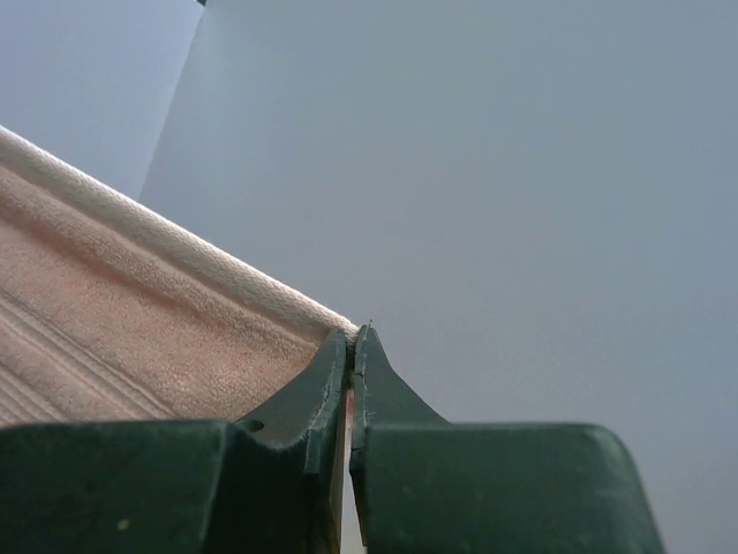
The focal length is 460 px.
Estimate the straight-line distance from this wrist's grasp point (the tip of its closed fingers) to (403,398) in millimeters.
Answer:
63

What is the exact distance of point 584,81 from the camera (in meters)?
0.568

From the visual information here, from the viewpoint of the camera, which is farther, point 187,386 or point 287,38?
point 287,38

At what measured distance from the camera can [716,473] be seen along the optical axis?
0.479m

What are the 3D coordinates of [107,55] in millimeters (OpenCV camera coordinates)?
(-436, -371, 746)

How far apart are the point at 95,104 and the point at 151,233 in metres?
0.745

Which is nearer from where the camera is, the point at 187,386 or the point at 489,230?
the point at 187,386

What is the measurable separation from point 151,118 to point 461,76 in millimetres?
572

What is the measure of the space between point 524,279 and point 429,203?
16.2cm

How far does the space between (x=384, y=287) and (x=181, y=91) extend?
555mm

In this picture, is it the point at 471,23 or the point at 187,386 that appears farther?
the point at 471,23

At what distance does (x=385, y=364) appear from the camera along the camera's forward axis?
11.0 centimetres

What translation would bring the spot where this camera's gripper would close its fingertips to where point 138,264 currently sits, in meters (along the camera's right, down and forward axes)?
(-0.083, -0.025, 0.023)

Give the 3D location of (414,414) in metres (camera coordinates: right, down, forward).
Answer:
(0.008, 0.023, 0.079)

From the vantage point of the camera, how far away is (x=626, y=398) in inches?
20.29

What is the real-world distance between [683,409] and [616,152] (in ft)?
0.994

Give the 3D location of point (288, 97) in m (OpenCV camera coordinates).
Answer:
(-0.134, -0.296, 0.736)

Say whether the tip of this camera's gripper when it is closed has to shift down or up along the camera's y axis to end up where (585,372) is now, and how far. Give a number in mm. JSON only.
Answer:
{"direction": "down", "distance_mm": 89}

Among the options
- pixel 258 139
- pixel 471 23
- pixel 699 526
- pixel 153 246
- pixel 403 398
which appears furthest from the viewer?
pixel 258 139

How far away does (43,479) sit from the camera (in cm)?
3.2

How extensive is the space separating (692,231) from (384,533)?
604 mm

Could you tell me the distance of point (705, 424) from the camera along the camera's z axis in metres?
0.487

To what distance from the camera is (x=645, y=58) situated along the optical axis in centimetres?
54.4

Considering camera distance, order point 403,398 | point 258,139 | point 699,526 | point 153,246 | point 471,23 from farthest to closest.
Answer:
point 258,139, point 471,23, point 699,526, point 153,246, point 403,398

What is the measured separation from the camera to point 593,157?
0.555 m

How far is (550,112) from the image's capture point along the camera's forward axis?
1.900ft

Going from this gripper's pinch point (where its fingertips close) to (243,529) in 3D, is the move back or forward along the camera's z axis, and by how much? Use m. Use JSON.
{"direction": "back", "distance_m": 0.111}
